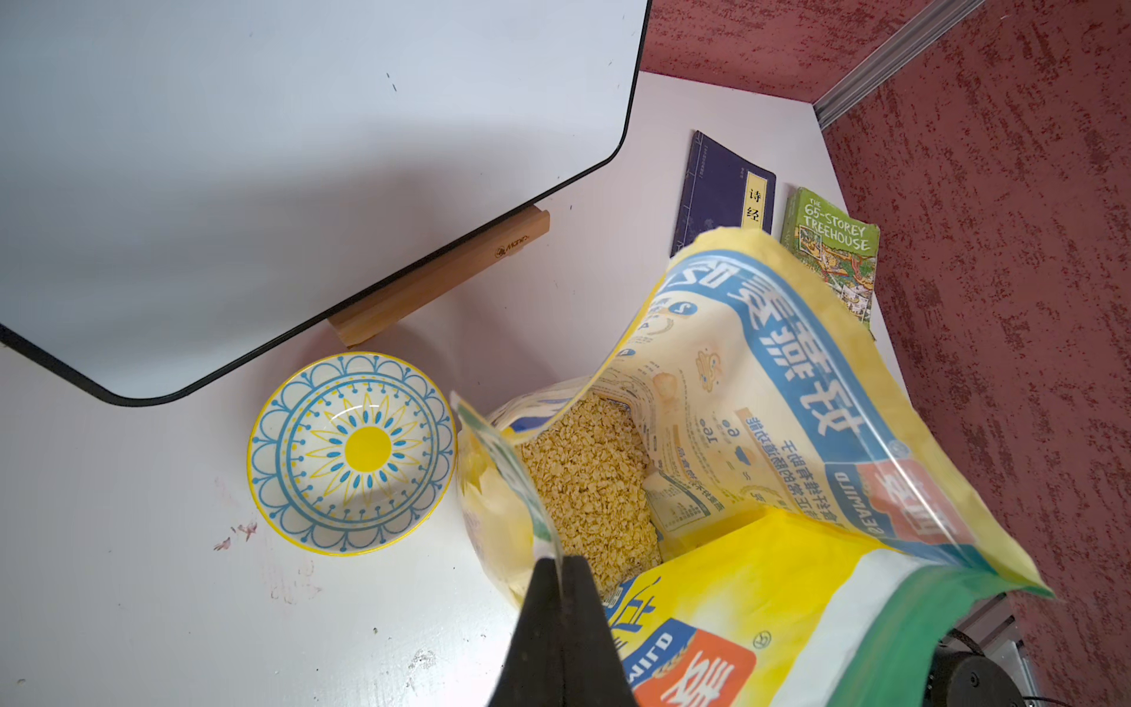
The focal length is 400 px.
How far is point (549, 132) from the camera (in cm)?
31.7
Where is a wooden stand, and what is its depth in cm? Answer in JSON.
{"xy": [374, 313], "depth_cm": 27.6}
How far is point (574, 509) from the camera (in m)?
0.307
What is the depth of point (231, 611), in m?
0.259
